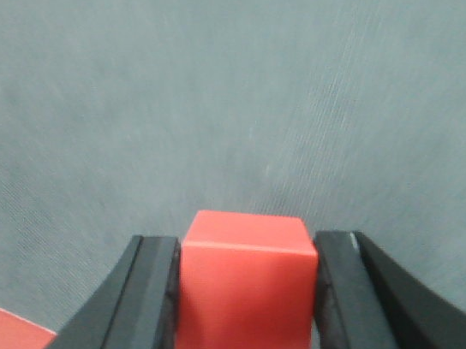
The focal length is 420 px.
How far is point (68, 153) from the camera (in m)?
0.30
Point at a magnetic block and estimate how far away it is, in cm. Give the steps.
Location: (250, 264)
Opposite edges: (180, 288), (314, 296)
Size in pixels = √((314 − 180)² + (296 − 288)²) = 134 px
Real size ≈ 3.2 cm
Distance = focal length × real size / size in pixels = 420 × 3.2 / 134 = 10.0 cm
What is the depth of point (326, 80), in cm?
32.3
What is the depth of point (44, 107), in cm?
32.2
